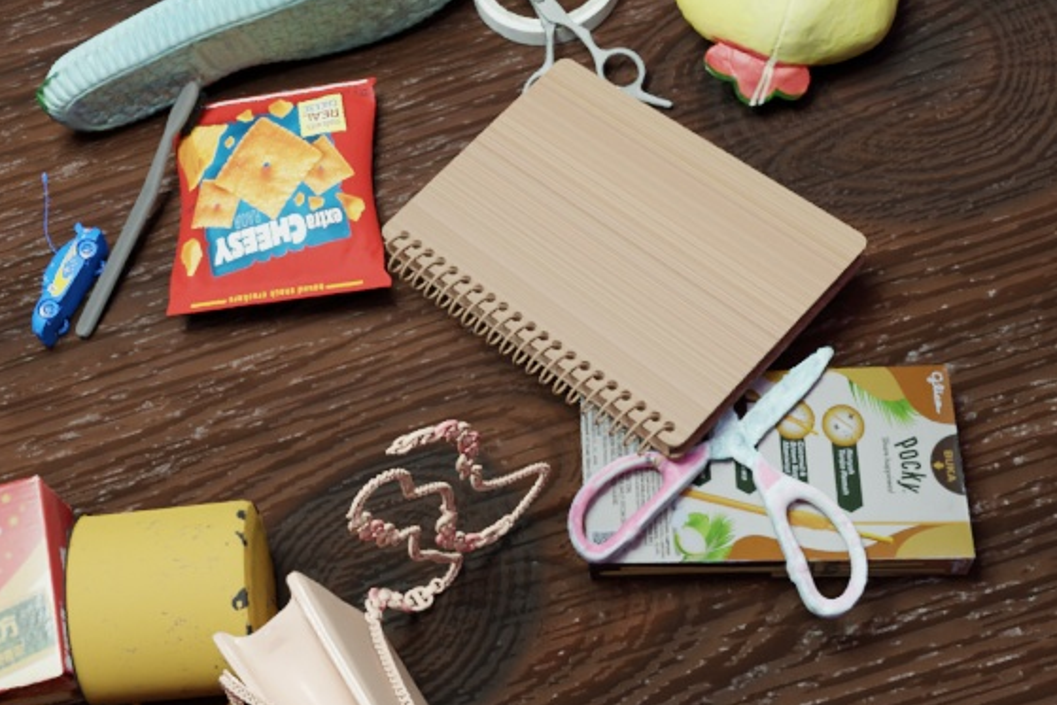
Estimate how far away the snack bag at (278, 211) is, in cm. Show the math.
Edges: (280, 92), (278, 302)
True size ≈ 12.5 cm
Size in the image = √((280 - 278)² + (302 - 92)²) = 210 px
Focal length ≈ 1740 px
Distance = focal length · true size / size in the image = 1740 · 12.5 / 210 = 103.6 cm
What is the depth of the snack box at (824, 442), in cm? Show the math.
Edges: (584, 518), (965, 464)
True size ≈ 19.9 cm
Size in the image = √((965 - 584)² + (518 - 464)²) = 385 px
Distance = focal length · true size / size in the image = 1740 · 19.9 / 385 = 89.9 cm
